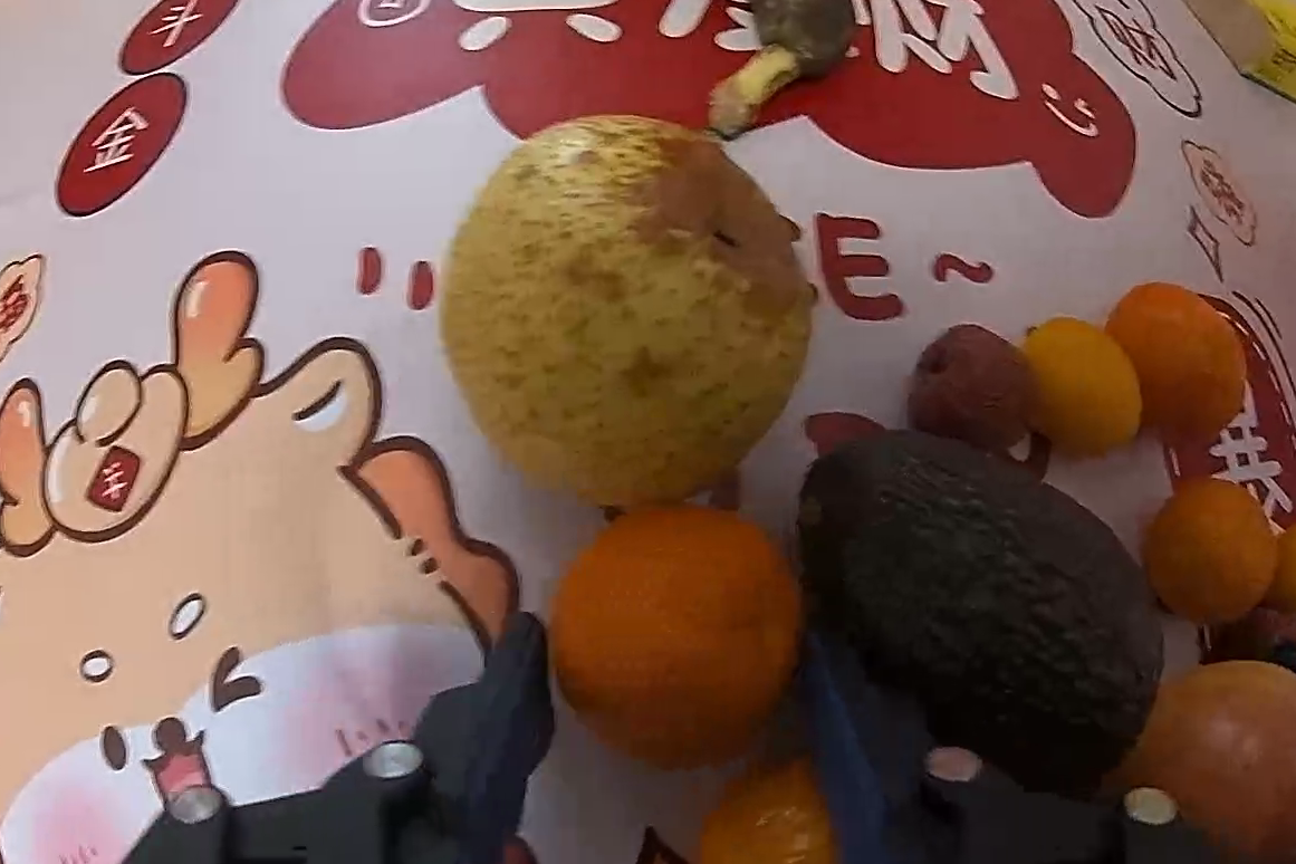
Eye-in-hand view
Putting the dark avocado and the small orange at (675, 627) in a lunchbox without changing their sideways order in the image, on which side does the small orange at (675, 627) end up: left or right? left
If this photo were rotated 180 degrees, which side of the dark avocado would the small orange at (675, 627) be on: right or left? right
